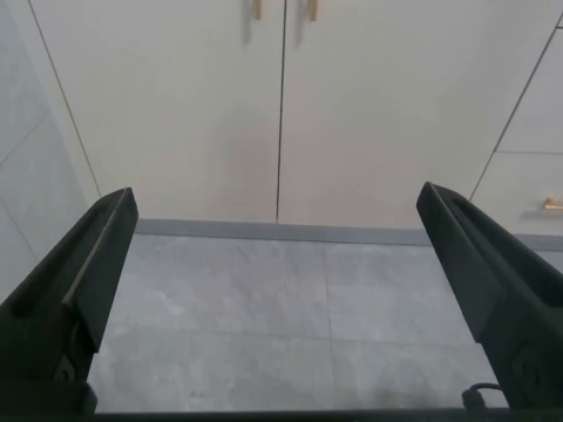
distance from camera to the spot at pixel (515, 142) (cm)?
roughly 73.1 centimetres
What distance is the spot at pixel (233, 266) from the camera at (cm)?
roughly 92.7 centimetres
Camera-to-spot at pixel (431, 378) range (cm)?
roughly 75.6 centimetres
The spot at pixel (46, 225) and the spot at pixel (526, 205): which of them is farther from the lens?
the spot at pixel (526, 205)
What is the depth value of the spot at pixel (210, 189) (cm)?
roughly 81.3 centimetres
